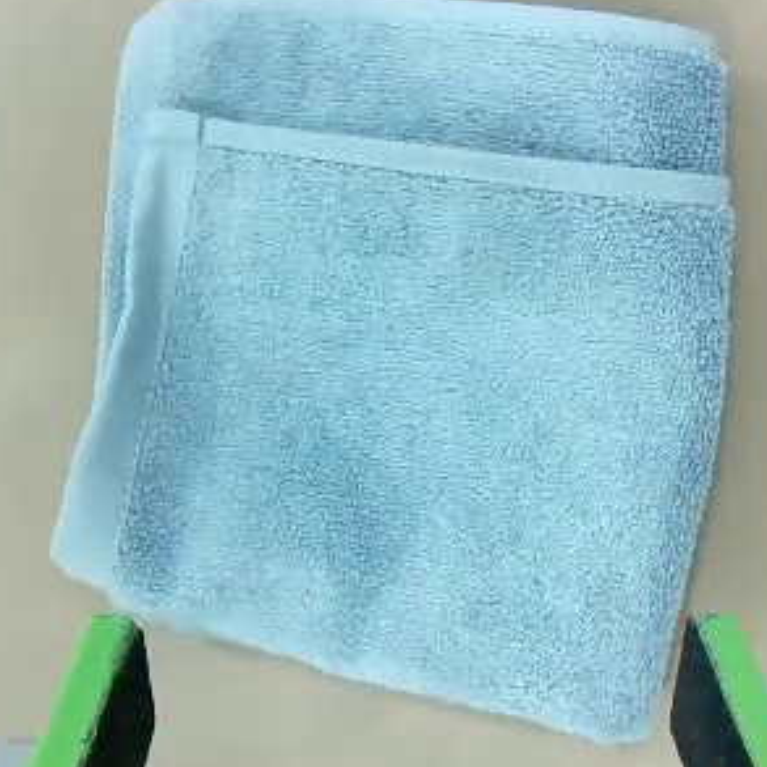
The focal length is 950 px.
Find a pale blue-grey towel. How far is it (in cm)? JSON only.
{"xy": [412, 359], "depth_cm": 26.5}
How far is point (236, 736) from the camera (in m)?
0.319
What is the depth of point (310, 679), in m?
0.303
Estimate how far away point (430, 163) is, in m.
0.244
